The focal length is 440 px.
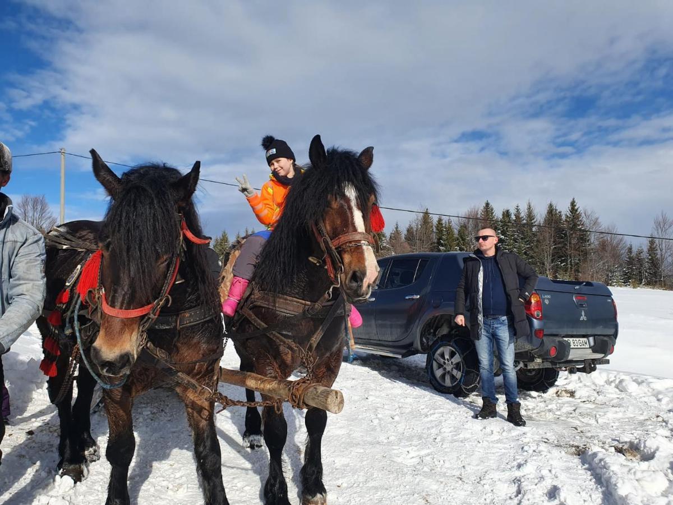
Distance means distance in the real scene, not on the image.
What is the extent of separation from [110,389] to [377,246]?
6.32ft

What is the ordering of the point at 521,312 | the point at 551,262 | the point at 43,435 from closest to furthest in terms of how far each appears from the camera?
the point at 43,435 < the point at 521,312 < the point at 551,262

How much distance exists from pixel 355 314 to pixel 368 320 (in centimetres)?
416

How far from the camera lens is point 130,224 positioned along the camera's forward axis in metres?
2.17

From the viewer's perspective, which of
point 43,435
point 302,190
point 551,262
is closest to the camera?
point 302,190

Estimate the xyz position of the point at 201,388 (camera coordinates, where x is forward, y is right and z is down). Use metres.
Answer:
(2.72, -0.83, 0.84)

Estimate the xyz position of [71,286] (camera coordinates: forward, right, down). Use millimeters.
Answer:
(3340, -2003, 256)

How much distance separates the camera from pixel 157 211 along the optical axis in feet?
7.38

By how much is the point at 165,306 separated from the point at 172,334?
0.20m

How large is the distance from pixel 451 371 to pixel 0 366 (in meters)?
5.33

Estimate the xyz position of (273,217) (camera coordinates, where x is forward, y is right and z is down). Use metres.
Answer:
(3.90, -0.55, -0.31)

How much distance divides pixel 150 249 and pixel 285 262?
1.20 metres

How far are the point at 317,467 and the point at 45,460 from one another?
7.98ft

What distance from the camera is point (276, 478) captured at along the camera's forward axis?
3.26 m

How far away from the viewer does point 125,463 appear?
2.77m

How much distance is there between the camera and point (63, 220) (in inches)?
893

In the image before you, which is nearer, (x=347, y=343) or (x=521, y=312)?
(x=347, y=343)

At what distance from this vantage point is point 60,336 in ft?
11.9

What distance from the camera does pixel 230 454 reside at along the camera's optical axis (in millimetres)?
4168

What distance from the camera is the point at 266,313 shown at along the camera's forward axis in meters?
3.32

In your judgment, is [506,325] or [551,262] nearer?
[506,325]

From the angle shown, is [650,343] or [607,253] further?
[607,253]

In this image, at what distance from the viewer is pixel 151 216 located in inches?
87.3
